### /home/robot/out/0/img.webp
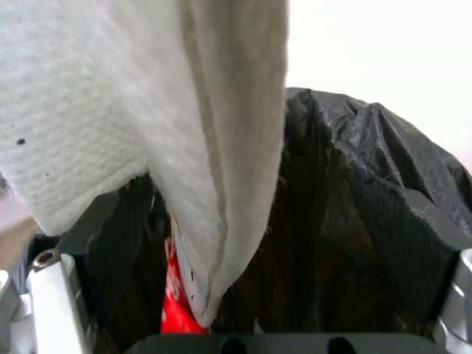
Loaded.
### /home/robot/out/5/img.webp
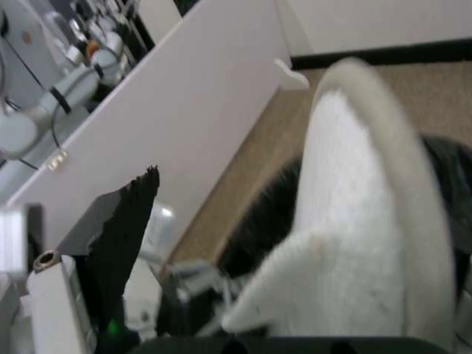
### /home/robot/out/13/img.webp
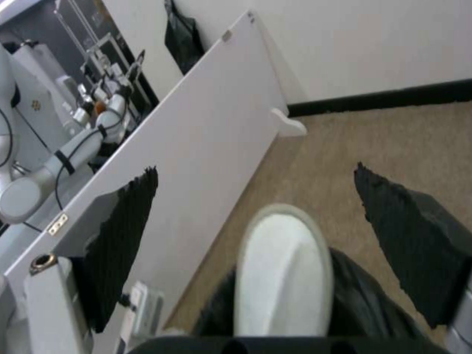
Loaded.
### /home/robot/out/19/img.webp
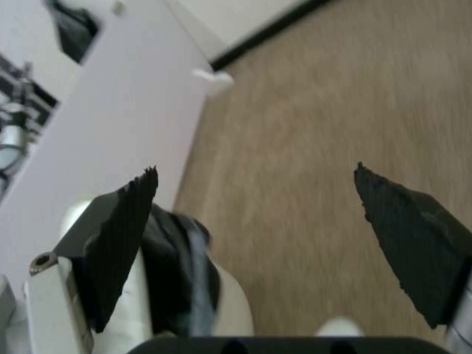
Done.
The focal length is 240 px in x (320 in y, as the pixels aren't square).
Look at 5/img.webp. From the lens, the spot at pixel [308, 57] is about 41.8 inches away.
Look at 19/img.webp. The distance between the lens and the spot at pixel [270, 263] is 20.7 inches.
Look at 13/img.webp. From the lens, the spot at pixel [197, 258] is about 33.1 inches away.
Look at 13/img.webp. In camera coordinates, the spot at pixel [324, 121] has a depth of 39.0 inches.
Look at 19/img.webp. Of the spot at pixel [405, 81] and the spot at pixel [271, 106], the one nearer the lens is the spot at pixel [405, 81].
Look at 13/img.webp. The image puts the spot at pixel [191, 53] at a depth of 52.6 inches.
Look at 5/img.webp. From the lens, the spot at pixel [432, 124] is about 24.6 inches away.
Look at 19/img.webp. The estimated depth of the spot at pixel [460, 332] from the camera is 2.7 inches.
